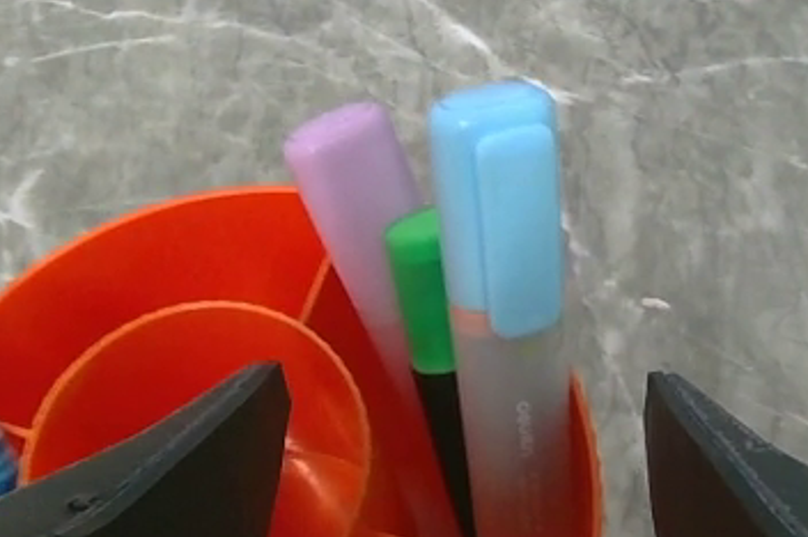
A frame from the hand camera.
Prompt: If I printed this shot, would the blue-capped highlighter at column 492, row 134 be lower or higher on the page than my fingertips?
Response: higher

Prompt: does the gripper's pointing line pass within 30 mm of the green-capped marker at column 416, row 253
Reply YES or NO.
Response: YES

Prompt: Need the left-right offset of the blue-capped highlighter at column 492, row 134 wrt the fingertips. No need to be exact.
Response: 4 mm right

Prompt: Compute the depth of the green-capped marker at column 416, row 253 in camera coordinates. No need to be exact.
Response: about 182 mm

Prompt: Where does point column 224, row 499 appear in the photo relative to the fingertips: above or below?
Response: below

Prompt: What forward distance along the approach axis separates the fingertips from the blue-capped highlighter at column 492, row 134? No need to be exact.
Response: about 36 mm

